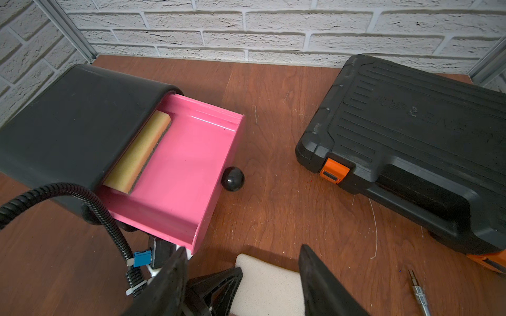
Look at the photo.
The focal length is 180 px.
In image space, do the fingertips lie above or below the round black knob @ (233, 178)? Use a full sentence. The fingertips appear below the round black knob @ (233, 178) in the frame.
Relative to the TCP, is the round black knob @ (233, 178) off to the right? No
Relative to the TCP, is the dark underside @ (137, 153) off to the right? No
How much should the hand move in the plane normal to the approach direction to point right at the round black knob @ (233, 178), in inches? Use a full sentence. The alignment correction needed for the round black knob @ (233, 178) in the gripper's frame is 0.6in left and 1.7in down.
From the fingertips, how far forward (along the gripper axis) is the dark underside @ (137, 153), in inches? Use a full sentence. Only counting the approach direction, the dark underside @ (137, 153) is forward of the fingertip plane by 5.6in.
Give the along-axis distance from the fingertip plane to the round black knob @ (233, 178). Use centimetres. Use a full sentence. The gripper's remaining advance to be level with the round black knob @ (233, 178) is 13.7cm.
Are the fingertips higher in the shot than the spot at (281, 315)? Yes.
